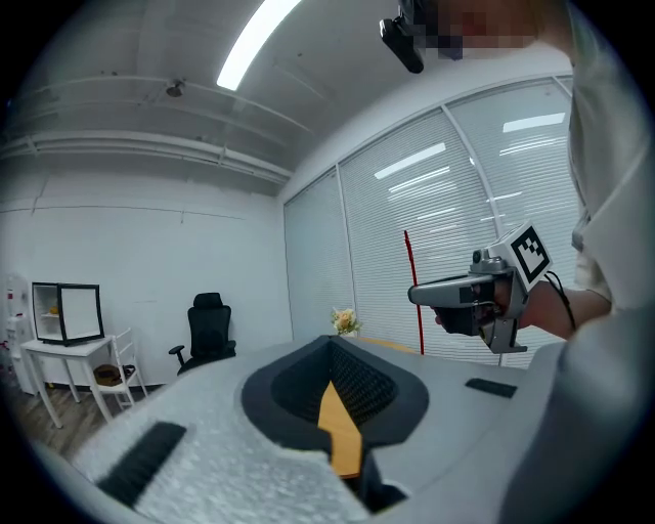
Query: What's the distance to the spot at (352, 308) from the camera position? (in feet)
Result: 4.5
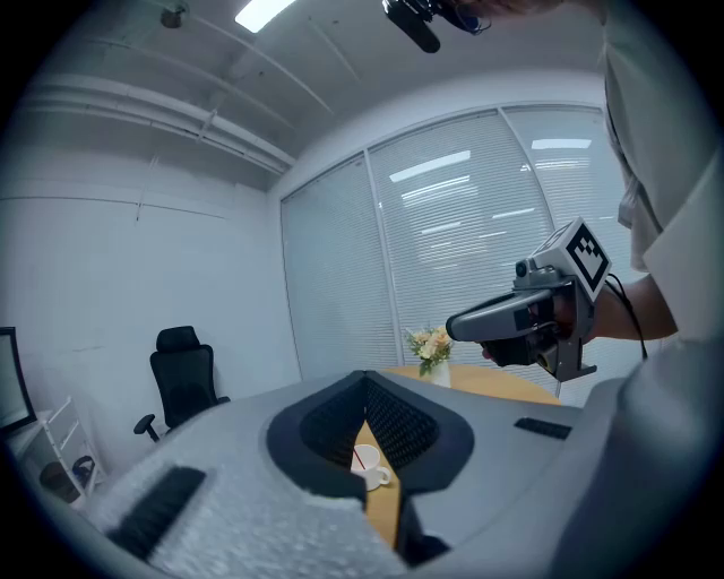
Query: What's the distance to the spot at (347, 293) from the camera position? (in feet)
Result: 4.5
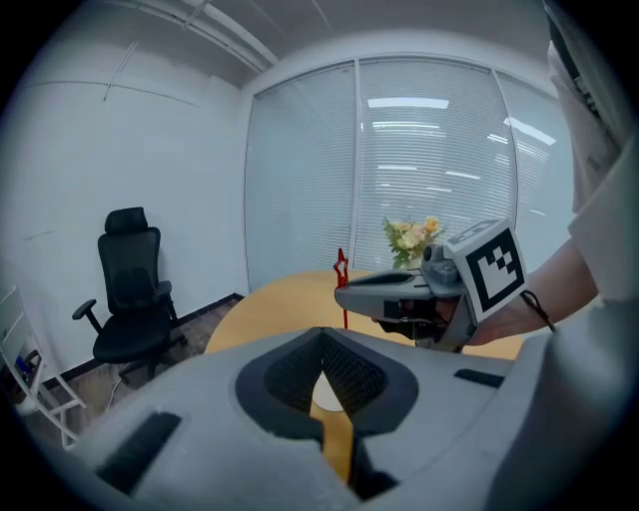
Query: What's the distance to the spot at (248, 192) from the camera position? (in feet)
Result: 4.5
